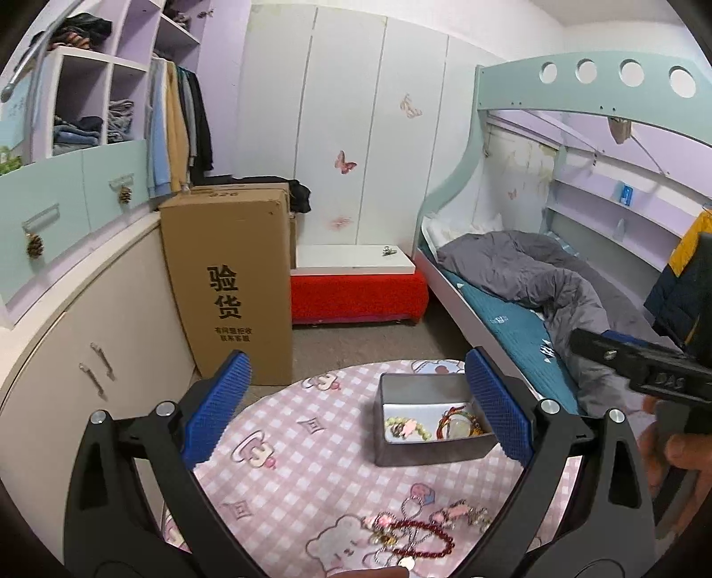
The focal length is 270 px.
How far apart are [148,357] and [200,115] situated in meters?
1.055

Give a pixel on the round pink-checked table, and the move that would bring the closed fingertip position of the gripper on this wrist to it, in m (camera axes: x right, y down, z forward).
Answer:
[312, 463], offset (-0.051, 0.175, 0.121)

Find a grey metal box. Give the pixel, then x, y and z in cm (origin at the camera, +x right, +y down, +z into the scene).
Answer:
[418, 455], at (6.4, 18.9, 23.9)

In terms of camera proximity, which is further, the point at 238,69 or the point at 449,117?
the point at 449,117

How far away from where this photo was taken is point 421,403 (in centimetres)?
33.4

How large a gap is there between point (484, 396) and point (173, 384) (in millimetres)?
1107

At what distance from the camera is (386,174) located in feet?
4.975

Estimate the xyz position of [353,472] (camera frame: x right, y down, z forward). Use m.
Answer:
(-0.005, 0.218, 0.246)

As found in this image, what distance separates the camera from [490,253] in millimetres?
1382

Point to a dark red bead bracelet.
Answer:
(416, 536)

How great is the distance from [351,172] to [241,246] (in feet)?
2.878

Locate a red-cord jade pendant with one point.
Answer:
(459,426)

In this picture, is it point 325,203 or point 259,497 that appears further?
point 325,203

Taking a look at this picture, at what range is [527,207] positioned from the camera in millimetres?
1780

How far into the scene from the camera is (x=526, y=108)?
0.963 meters

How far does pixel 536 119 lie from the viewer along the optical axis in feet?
4.630

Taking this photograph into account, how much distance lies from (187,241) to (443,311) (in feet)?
5.187

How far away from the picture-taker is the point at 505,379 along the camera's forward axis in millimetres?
84

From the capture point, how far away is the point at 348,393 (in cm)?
34.9

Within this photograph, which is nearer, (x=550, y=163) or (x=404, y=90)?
(x=404, y=90)

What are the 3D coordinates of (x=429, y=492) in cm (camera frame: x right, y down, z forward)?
(7.8, 23.8, 22.3)

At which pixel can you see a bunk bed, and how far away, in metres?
[511, 332], 0.951 metres

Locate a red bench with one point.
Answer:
(356, 294)
